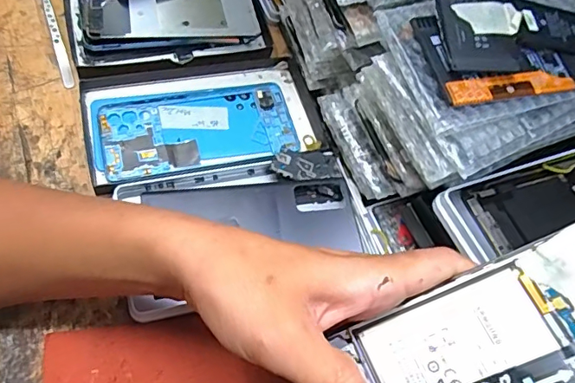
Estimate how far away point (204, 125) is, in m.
0.41
